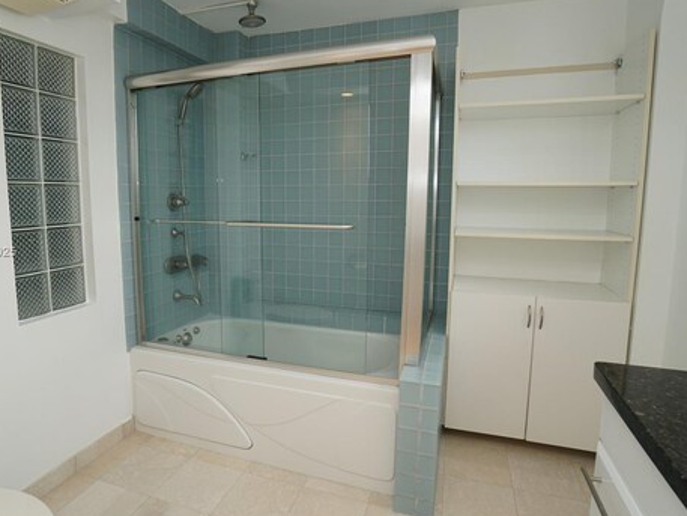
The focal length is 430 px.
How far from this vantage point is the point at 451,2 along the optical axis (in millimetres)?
2450

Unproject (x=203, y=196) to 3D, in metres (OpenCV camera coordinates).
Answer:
(-0.81, -0.35, 2.38)

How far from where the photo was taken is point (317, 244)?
98.3 inches

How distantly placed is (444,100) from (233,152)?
4.27 feet

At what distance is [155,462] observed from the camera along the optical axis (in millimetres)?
2094

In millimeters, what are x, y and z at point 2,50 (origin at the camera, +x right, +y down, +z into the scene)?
(-1359, -826, 1572)

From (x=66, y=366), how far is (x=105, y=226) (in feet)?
2.29

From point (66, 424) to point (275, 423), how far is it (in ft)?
3.22

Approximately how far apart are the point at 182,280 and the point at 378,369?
4.13 ft

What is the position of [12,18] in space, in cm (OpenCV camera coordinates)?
(-130, -94, 156)

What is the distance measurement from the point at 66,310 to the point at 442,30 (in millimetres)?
2560

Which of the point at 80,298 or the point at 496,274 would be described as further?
the point at 496,274

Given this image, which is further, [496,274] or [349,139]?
[496,274]

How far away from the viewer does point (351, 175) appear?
226cm

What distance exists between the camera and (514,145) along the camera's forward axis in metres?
2.54

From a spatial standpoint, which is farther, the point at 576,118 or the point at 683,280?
the point at 576,118

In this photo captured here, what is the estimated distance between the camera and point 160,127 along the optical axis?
2312 mm

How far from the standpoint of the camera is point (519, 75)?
2471mm

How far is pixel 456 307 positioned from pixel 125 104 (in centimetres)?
205

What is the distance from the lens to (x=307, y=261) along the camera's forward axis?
8.51ft

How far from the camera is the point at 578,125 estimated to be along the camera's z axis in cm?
245
